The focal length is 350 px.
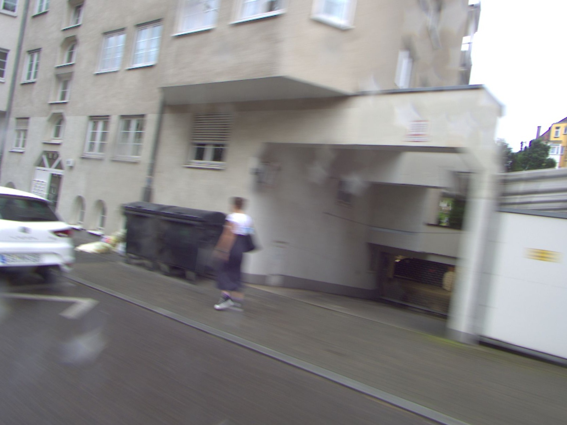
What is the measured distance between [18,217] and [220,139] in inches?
175

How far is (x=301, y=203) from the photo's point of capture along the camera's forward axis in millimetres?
9903

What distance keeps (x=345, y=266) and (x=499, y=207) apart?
25.1 ft

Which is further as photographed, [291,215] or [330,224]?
[330,224]

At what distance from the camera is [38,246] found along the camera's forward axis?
17.0 ft

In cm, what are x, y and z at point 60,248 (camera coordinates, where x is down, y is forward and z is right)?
(54, 549, -346)

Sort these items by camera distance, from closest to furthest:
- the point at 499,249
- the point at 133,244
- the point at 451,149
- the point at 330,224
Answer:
the point at 499,249
the point at 451,149
the point at 133,244
the point at 330,224

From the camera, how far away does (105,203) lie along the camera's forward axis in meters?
10.6

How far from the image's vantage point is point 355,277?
14227mm

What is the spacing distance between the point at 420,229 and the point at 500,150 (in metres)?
8.89

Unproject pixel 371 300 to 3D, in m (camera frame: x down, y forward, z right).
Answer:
(3.60, 14.63, 3.72)

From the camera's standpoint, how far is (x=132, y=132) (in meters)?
10.4

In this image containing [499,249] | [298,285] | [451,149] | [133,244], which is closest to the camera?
[499,249]

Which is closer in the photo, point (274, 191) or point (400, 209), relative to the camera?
point (274, 191)

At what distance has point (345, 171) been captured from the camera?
10886 mm

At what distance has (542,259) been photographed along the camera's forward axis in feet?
16.4

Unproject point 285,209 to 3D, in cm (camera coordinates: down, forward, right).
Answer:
(-6, 921, 6)

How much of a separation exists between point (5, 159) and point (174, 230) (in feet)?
39.9

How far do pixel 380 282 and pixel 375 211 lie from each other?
4.00 m

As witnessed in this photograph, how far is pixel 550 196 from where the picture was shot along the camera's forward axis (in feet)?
25.8

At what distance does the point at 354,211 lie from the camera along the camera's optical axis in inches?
524

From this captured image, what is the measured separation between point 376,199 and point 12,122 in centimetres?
1545

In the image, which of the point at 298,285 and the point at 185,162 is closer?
the point at 185,162
